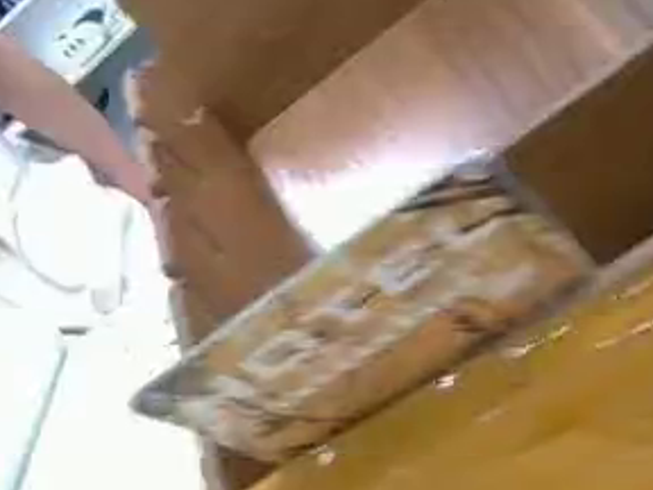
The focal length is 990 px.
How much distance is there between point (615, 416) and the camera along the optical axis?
139 millimetres

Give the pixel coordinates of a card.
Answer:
(366,318)

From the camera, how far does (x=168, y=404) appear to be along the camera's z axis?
0.402ft

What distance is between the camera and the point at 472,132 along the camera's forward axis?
0.226 m

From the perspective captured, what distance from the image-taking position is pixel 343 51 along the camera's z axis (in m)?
0.269

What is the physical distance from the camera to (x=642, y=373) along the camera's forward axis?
0.444ft
